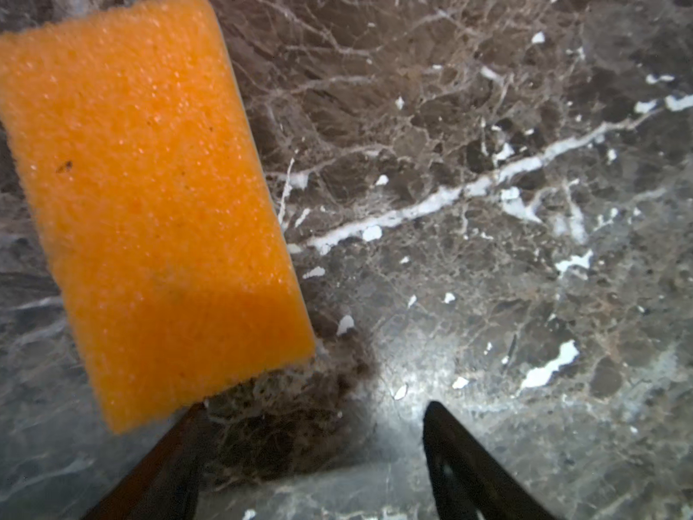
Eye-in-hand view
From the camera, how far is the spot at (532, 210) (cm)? 13.9 cm
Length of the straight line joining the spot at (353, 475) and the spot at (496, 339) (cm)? 8.0 cm
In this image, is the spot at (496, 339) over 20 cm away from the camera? No
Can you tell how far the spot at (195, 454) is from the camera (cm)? 8.2 cm
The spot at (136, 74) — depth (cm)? 8.3 cm
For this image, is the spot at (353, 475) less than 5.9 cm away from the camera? No
